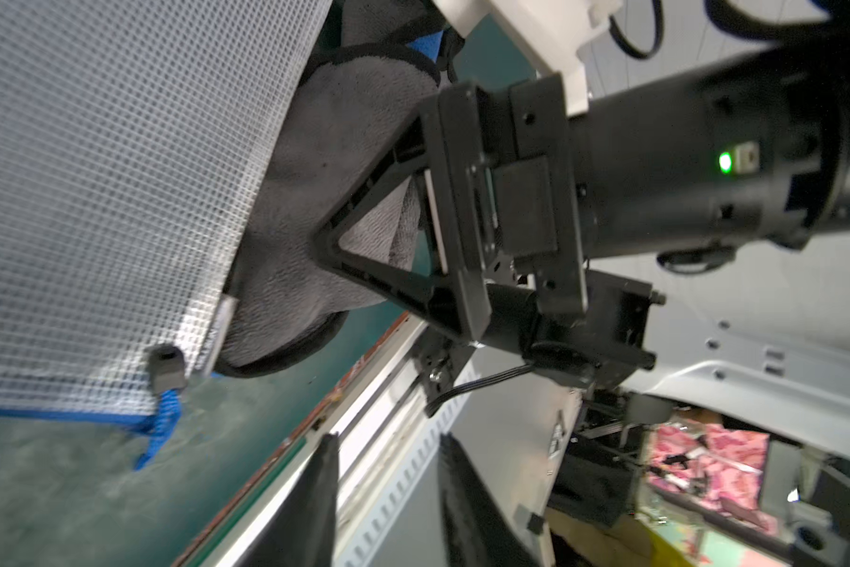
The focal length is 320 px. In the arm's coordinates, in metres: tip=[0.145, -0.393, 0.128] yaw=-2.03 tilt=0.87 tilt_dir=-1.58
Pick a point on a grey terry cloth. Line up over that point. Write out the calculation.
Grey terry cloth: pixel (360, 93)
Spot straight below the gripper: (246, 360)
Error right in the image ≈ 0.063 m
Error up in the image ≈ 0.137 m
Image right, in the arm's axes = (cos(yaw), sin(yaw)) = (cos(-2.03), sin(-2.03)) = (-0.443, -0.896)
Image up, in the arm's axes = (-sin(yaw), cos(yaw)) = (0.896, -0.443)
Move = error right × image right + error up × image up = 0.063 × (-0.443, -0.896) + 0.137 × (0.896, -0.443) = (0.095, -0.117) m
Target = tip + move = (0.145, -0.393) + (0.095, -0.117) = (0.240, -0.510) m
Length of the move = √(0.095² + (-0.117)²) = 0.151 m
Lined up to begin with (within 0.02 m)? 0.151 ≥ 0.02, so no
